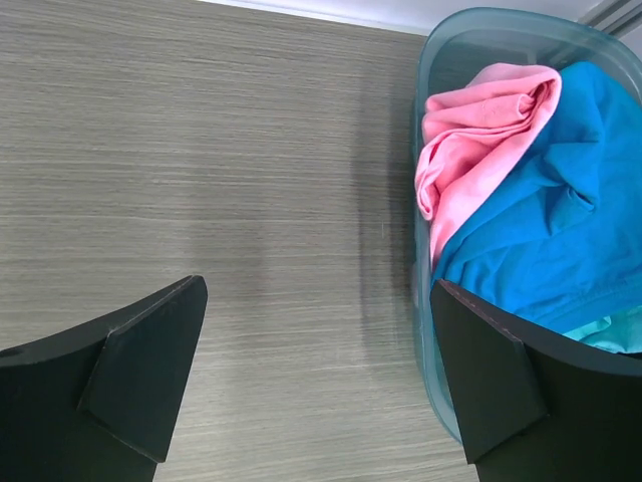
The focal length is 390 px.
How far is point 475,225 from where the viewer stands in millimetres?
269

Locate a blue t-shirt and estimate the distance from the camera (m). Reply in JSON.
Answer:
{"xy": [547, 215], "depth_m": 0.275}

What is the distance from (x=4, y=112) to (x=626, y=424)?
0.399 metres

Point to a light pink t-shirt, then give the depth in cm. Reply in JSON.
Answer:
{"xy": [471, 136], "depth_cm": 26.3}

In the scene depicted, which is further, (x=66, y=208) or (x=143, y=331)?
(x=66, y=208)

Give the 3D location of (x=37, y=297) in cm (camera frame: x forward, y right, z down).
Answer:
(29.0, -21.2, 4.3)

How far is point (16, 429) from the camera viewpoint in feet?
0.201

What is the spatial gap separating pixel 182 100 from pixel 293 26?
12.9 centimetres

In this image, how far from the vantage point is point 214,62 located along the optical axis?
34.5cm

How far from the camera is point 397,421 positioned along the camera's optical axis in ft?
1.127

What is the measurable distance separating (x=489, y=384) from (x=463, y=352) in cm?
1.7

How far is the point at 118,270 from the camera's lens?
0.305 metres

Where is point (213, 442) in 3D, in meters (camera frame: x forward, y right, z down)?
(0.306, -0.086, 0.158)

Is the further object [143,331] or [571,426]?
[143,331]

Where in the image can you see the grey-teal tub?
(426, 302)

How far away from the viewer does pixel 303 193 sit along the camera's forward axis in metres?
0.349

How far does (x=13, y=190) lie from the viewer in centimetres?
29.5

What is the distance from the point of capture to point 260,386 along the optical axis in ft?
1.049

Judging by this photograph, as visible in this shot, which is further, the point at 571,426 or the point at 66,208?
the point at 66,208

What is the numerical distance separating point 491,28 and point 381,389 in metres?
0.324
